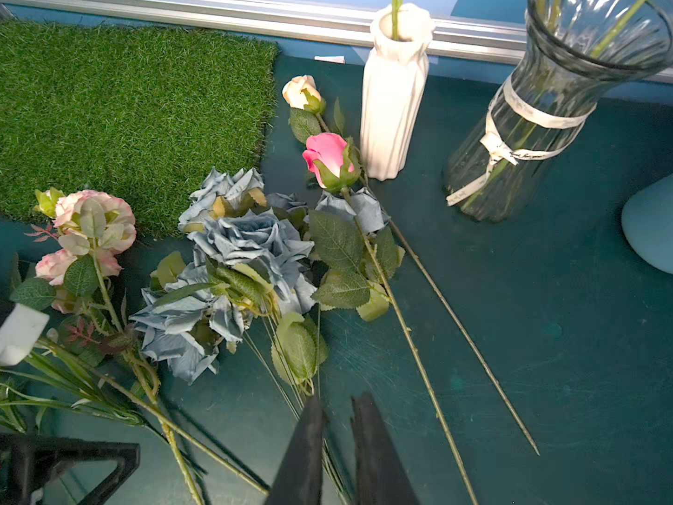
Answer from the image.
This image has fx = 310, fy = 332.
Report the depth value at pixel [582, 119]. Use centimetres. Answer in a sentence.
Pixel [582, 119] appears at a camera distance of 23.7 centimetres.

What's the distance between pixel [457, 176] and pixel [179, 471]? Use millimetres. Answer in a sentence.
A straight line from pixel [457, 176] to pixel [179, 471] would be 398 millimetres long.

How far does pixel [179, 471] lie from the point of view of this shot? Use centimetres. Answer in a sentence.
Along the camera's viewing axis, pixel [179, 471] is 30.3 centimetres out.

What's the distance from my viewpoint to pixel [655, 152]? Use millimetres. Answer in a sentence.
The distance from the camera to pixel [655, 152] is 413 millimetres.

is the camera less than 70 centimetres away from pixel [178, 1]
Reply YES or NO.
YES

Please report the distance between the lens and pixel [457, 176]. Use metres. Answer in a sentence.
The z-distance from the camera to pixel [457, 176] is 0.346 metres.

